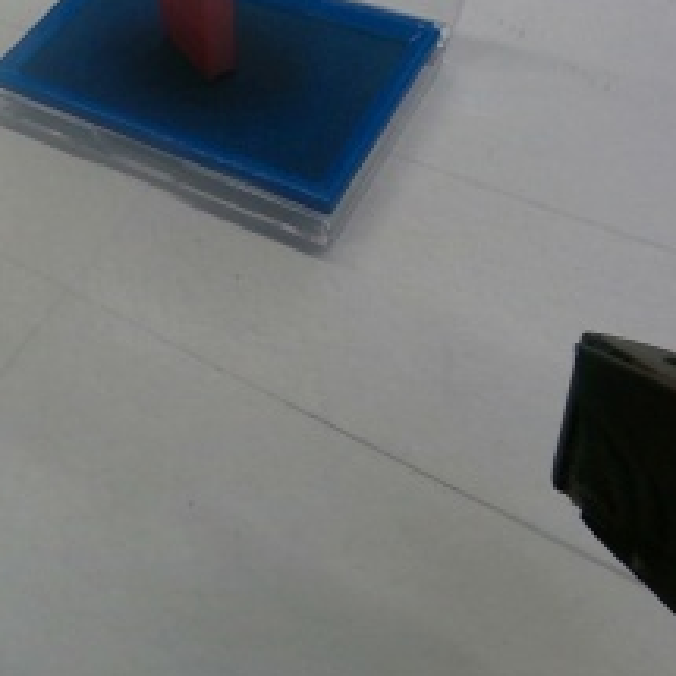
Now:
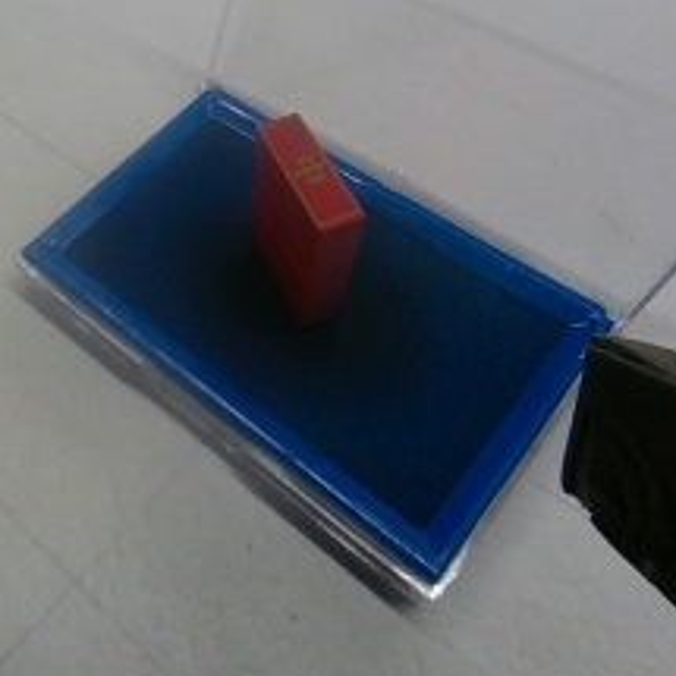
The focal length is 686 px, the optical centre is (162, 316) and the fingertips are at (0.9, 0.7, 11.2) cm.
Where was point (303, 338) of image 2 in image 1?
[213, 89]
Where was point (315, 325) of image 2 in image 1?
[220, 77]
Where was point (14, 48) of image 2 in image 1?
out of view
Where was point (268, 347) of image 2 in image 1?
[186, 96]
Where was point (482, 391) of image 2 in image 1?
[349, 93]
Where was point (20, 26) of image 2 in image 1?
out of view
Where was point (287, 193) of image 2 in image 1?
out of view
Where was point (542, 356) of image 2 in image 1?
[389, 64]
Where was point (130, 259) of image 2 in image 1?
[72, 66]
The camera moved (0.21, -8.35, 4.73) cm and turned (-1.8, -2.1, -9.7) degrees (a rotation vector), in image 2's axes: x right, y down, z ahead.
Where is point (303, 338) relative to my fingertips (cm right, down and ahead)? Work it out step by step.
Match in image 1: (213, 89)
Lens distortion: small
Without the rotation = (213, 89) rotated by (1.8, 2.1, 9.7) degrees = (279, 78)
Shift in y = 78 - 338 = -260 px
Pixels from centre = 78 - 316 = -238 px
Depth = (focal length × move down - pixels from centre × move ahead) / shift = (686 × (-8.35) - (-238) × 4.73) / (-260) = (-5728.1 - (-1125.74)) / (-260) = -4602.36 / (-260) = 17.7 cm
Right of the camera = (x - centre x) × depth / focal length = (303 - 162) × 17.7 / 686 = 3.6 cm
Down from the camera = (y - centre y) × depth / focal length = (338 - 316) × 17.7 / 686 = 0.6 cm
Offset = (right, down, depth) - fingertips = (3.6, 0.6, 17.7) - (0.9, 0.7, 11.2) = (2.7, -0.1, 6.5) cm
Between the fingers? no
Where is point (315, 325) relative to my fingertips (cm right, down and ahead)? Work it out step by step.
Match in image 1: (220, 77)
Lens distortion: small
Without the rotation = (220, 77) rotated by (1.8, 2.1, 9.7) degrees = (288, 67)
Shift in y = 67 - 325 = -258 px
Pixels from centre = 67 - 316 = -249 px
Depth = (focal length × move down - pixels from centre × move ahead) / shift = (686 × (-8.35) - (-249) × 4.73) / (-258) = (-5728.1 - (-1177.77)) / (-258) = -4550.33 / (-258) = 17.6 cm
Right of the camera = (x - centre x) × depth / focal length = (315 - 162) × 17.6 / 686 = 3.9 cm
Down from the camera = (y - centre y) × depth / focal length = (325 - 316) × 17.6 / 686 = 0.2 cm
Offset = (right, down, depth) - fingertips = (3.9, 0.2, 17.6) - (0.9, 0.7, 11.2) = (3.0, -0.5, 6.4) cm
Between the fingers? no
